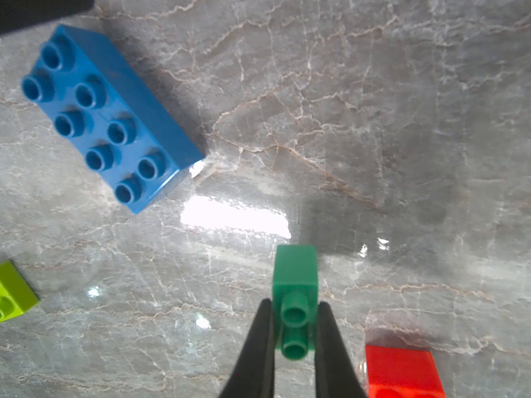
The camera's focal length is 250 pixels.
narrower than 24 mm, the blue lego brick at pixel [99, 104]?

Nope

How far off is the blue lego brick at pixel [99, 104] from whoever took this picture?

0.092 m

